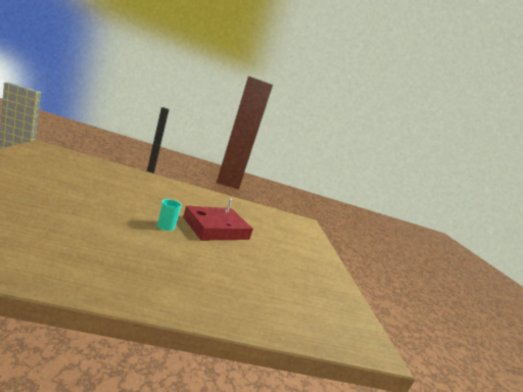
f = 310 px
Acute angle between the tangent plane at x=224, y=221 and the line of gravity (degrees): 89°
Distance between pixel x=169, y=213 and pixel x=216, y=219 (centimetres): 9.8 cm
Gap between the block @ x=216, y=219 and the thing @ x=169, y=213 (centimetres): 3.3 cm
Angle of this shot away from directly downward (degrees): 74°
